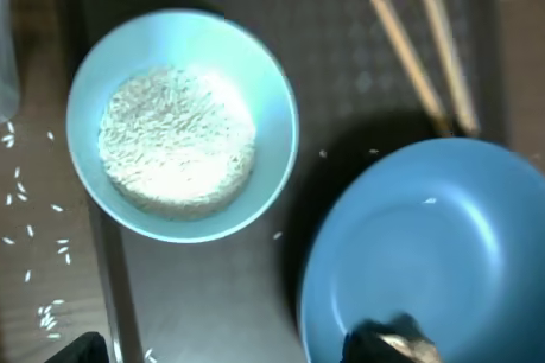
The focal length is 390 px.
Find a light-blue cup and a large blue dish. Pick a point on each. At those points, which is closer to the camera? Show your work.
Light-blue cup: at (170, 37), depth ≈ 21.5 cm
Large blue dish: at (447, 248), depth ≈ 28.6 cm
Comparison: 21.5 < 28.6
Closer to the camera: light-blue cup
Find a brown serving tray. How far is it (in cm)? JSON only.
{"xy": [202, 297], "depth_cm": 25.5}
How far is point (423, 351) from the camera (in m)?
0.260
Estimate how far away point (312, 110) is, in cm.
26.3
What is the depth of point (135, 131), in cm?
22.8
